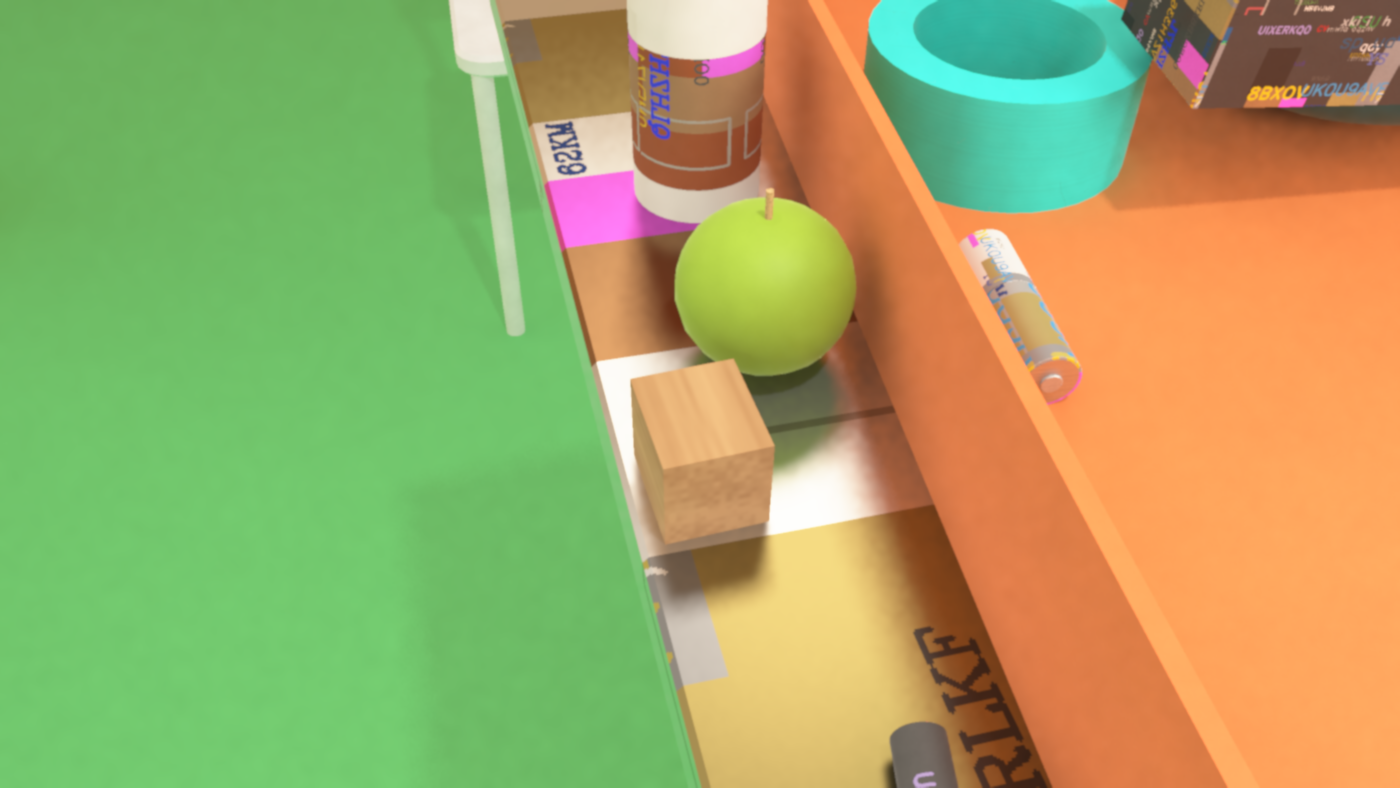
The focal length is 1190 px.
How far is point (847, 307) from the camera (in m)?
0.381
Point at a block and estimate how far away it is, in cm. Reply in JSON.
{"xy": [701, 450], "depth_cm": 33.2}
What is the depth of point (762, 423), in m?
0.340
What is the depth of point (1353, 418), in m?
0.384
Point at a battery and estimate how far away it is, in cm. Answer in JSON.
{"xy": [1023, 313], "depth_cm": 39.0}
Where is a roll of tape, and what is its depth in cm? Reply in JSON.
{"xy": [1008, 120], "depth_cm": 44.1}
